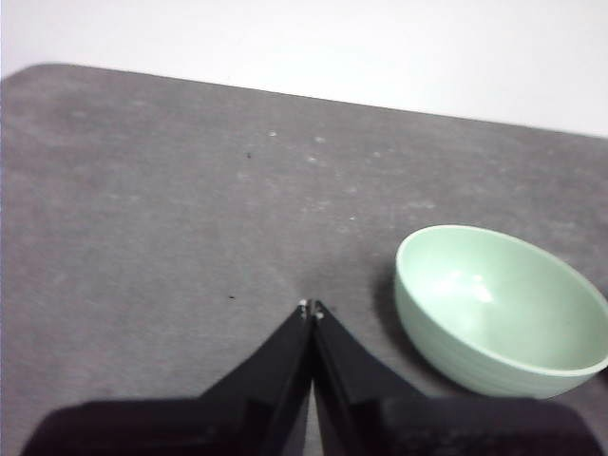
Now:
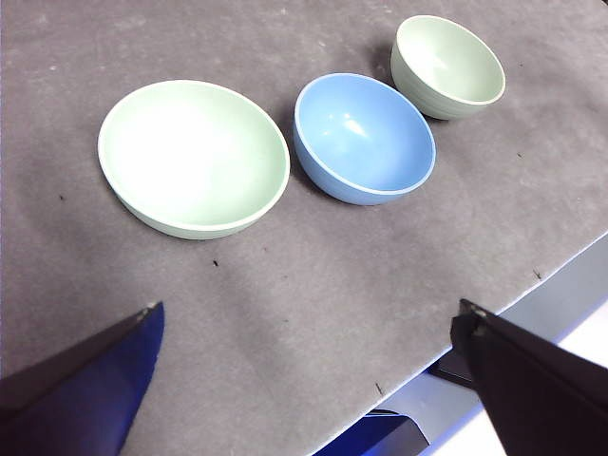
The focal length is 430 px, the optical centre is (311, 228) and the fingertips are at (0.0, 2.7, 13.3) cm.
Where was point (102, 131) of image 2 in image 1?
[400, 251]
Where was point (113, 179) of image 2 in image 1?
[414, 291]
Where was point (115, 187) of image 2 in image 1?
[417, 299]
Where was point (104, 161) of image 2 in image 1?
[405, 276]
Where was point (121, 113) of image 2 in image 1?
[419, 242]
